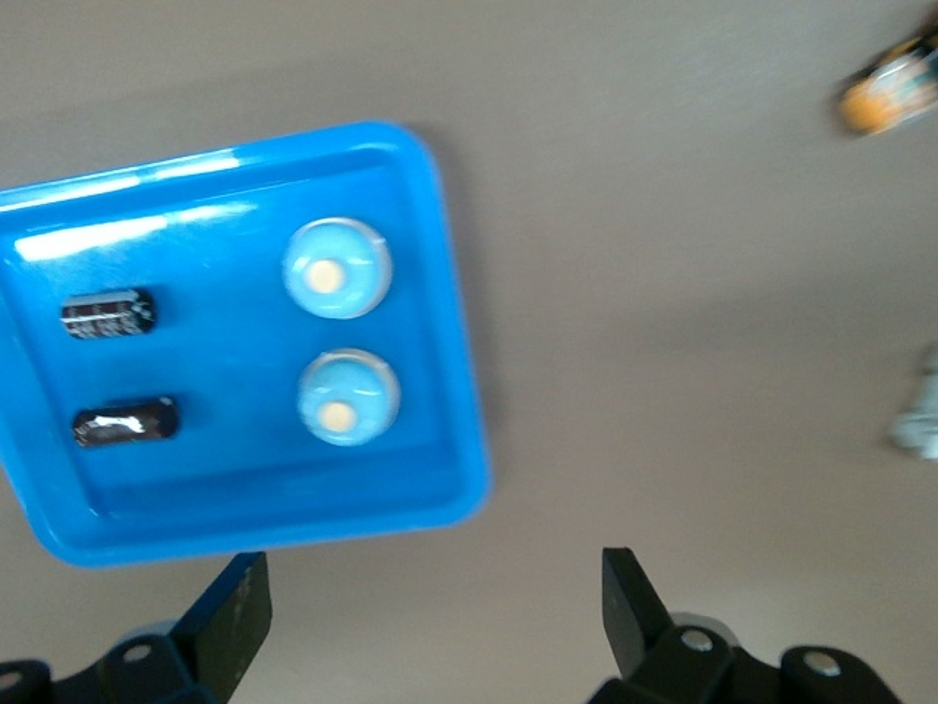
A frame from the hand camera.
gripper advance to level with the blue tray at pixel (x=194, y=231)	0.21 m.
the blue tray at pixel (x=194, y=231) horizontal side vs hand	Left.
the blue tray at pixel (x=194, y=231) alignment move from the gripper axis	0.17 m left, 0.11 m up.
